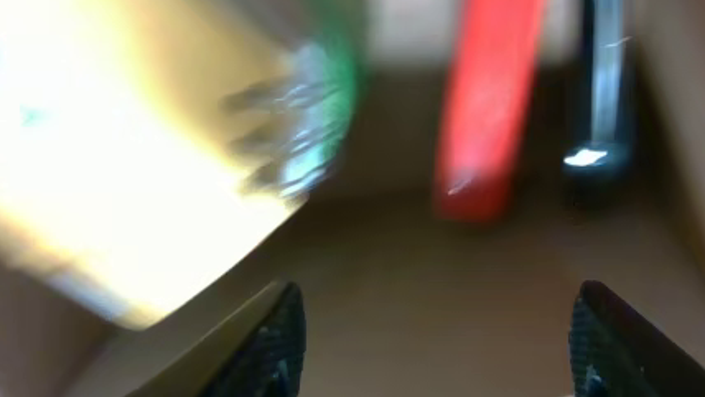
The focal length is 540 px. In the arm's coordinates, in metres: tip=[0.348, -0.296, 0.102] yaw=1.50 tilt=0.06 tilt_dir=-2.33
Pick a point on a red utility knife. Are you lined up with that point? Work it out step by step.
Red utility knife: pixel (491, 73)
Where the gripper would land: (440, 133)
Error right in the image: about 0.015 m
Error up in the image: about 0.020 m
Image right, in the arm's axes = (cos(yaw), sin(yaw)) = (cos(1.50), sin(1.50)) = (0.071, 0.997)
Image up, in the arm's axes = (-sin(yaw), cos(yaw)) = (-0.997, 0.071)
Move = error right * image right + error up * image up = 0.015 * (0.071, 0.997) + 0.020 * (-0.997, 0.071) = (-0.019, 0.016) m
Goal = tip + move = (0.348, -0.296) + (-0.019, 0.016) = (0.329, -0.280) m
Distance to move = sqrt((-0.019)^2 + 0.016^2) = 0.025 m
Lined up (within 0.02 m)? 0.025 >= 0.02, so no
